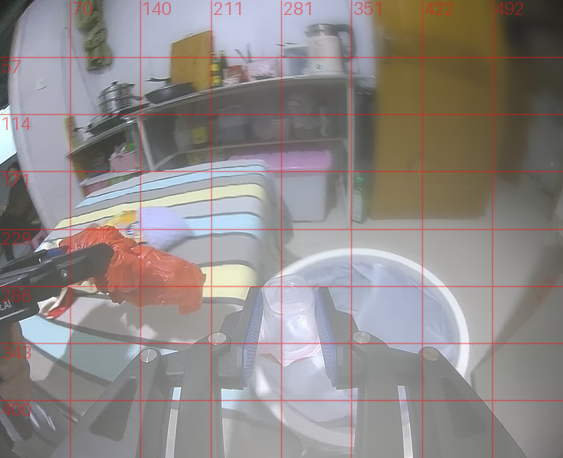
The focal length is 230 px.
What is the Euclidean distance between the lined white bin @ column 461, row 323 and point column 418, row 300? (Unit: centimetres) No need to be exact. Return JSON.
{"answer_cm": 8}
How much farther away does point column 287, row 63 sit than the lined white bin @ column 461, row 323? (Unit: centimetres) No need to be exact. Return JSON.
{"answer_cm": 73}
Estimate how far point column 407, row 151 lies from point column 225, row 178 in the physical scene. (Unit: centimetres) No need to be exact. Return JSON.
{"answer_cm": 88}
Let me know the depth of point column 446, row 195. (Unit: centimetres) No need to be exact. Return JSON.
{"answer_cm": 101}
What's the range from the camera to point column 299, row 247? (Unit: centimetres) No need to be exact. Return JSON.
{"answer_cm": 105}
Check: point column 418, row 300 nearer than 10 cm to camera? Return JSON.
{"answer": false}
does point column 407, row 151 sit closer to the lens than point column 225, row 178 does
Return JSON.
{"answer": false}
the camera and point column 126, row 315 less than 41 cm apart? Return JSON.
{"answer": true}
